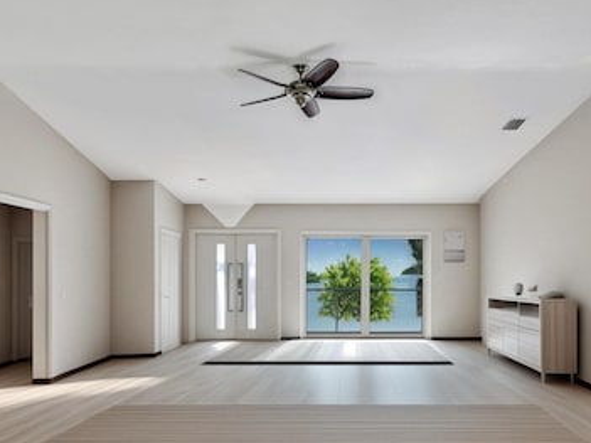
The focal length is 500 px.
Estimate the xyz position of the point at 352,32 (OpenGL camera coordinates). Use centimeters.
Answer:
(41, 132, -364)

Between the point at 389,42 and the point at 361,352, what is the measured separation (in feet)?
15.5

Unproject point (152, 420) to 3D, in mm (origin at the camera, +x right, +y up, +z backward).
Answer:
(-1153, -1618, -3974)

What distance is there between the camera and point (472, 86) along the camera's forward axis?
4.86 m

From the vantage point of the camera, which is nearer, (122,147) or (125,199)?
(122,147)

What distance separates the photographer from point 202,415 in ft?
13.5

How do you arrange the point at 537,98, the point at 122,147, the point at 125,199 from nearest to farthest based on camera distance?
the point at 537,98, the point at 122,147, the point at 125,199

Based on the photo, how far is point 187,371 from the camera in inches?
238

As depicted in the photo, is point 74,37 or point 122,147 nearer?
point 74,37

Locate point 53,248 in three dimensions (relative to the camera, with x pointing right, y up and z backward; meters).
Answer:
(-2.73, -0.33, -5.79)

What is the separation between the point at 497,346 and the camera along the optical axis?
6.49 metres

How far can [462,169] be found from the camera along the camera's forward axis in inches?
277

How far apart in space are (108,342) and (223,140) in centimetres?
341

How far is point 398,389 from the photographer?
4.86m

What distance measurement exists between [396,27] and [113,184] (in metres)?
5.24

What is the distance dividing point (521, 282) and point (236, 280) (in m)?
4.69

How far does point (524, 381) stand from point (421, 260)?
3.98m

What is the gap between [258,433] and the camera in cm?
358

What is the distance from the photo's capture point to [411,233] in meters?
8.74

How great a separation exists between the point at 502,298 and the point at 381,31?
4.17 m

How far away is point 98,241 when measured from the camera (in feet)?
22.9

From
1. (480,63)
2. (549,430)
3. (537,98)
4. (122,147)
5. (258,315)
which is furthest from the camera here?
(258,315)
